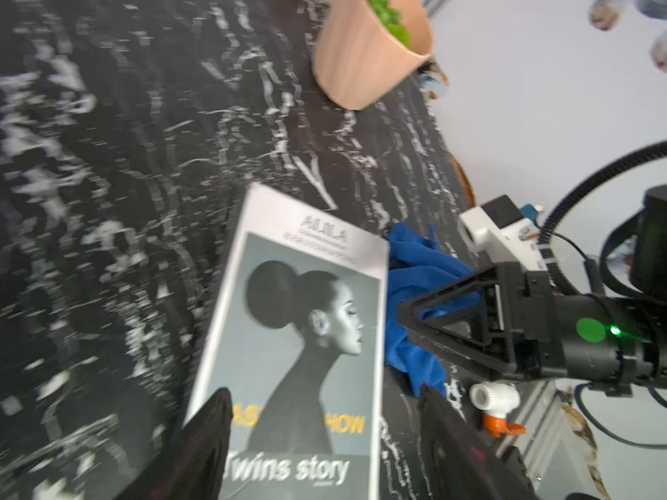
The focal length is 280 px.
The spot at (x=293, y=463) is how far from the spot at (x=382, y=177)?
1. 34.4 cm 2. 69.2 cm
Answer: 1. 34.4 cm
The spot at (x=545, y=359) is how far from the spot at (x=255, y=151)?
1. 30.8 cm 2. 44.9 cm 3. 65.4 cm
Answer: 1. 30.8 cm
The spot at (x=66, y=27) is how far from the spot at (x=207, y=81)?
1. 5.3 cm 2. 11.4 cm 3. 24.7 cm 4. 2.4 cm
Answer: 2. 11.4 cm
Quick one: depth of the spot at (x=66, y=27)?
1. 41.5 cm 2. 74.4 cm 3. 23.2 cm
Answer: 3. 23.2 cm
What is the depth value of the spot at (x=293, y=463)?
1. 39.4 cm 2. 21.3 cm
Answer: 2. 21.3 cm
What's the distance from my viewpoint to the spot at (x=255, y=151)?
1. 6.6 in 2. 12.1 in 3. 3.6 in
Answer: 2. 12.1 in
